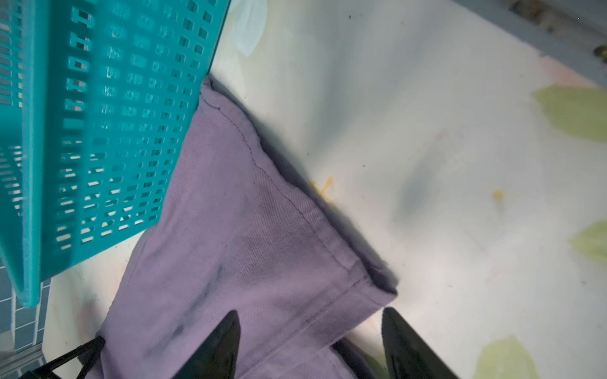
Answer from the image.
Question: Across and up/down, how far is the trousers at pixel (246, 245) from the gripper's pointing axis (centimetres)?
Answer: left: 5.3 and down: 3.6

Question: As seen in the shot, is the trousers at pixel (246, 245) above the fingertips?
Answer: yes

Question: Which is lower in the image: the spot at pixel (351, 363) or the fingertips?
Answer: the spot at pixel (351, 363)

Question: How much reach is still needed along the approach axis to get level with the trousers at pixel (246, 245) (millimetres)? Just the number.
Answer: 88

